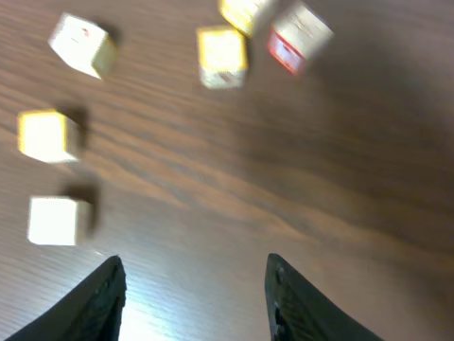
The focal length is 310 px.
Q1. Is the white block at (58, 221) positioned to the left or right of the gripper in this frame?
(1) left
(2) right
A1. 1

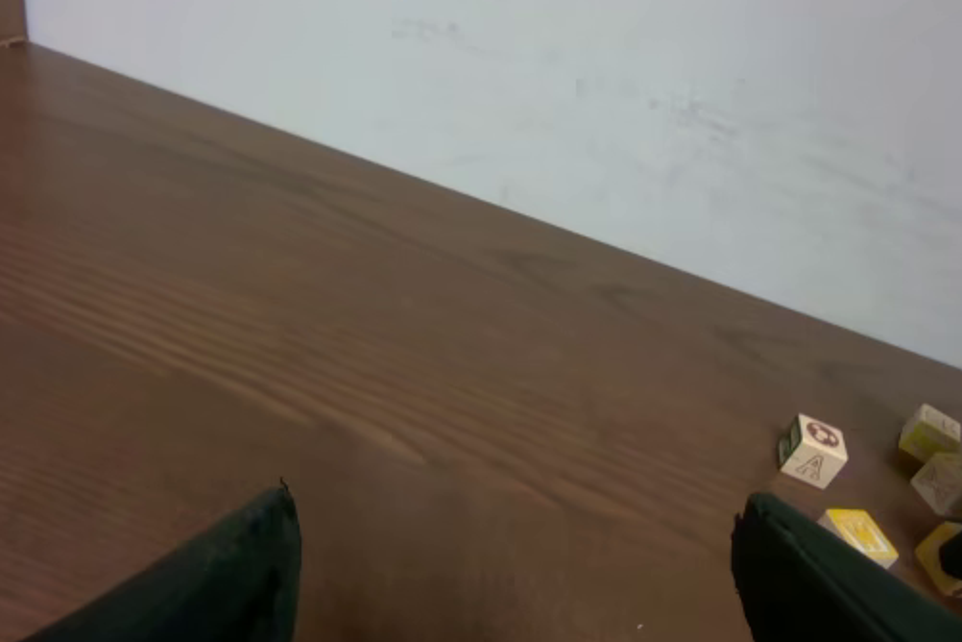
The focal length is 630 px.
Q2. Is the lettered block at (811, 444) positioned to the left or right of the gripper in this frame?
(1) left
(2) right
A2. 2

